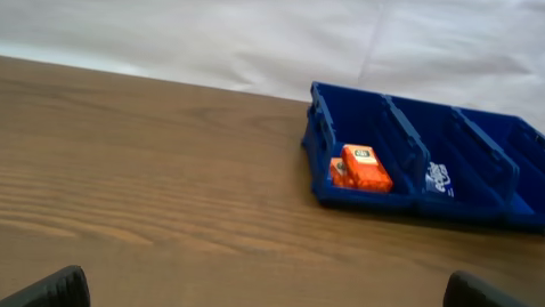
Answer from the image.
range to the spot at (372, 160) ... 40 centimeters
range to the spot at (326, 158) ... 38 centimeters
range to the spot at (198, 244) ... 32 centimeters
range to the spot at (18, 1) ... 52 centimeters
